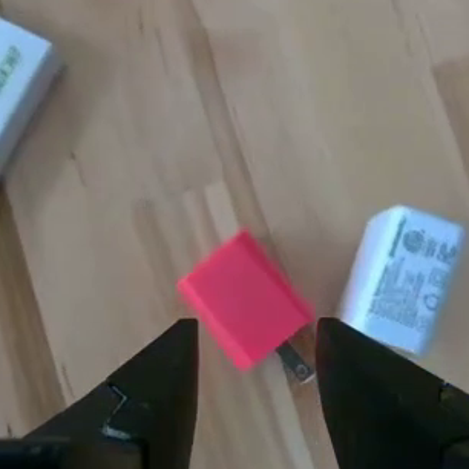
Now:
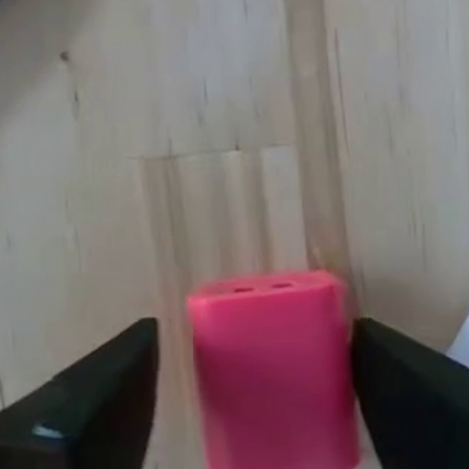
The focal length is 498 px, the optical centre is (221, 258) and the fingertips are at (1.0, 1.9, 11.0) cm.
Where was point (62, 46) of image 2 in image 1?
[70, 151]
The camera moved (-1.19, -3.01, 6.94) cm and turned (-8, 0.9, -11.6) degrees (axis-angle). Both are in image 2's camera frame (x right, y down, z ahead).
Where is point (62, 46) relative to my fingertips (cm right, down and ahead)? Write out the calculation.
Same point in image 1: (70, 151)
Lens distortion: small
With the camera's turn undone = (70, 151) rotated by (8, -0.9, 11.6) degrees = (87, 44)
Parallax in x = 87 − 62 = 25 px
Pixels from centre = 87 − 221 = -134 px
Depth = (focal length × move right − pixels from centre × move ahead) / parallax = (498 × (-1.19) − (-134) × 6.94) / 25 = (-592.62 − (-929.96)) / 25 = 337.34 / 25 = 13.5 cm
Right of the camera = (x − centre x) × depth / focal length = (62 − 221) × 13.5 / 498 = -4.3 cm
Down from the camera = (y − centre y) × depth / focal length = (46 − 258) × 13.5 / 498 = -5.7 cm
From the fingertips = (right, down, depth) − fingertips = (-4.3, -5.7, 13.5) − (1.0, 1.9, 11.0) = (-5.3, -7.6, 2.5) cm
If I closed now, would that point be between the fingertips? no
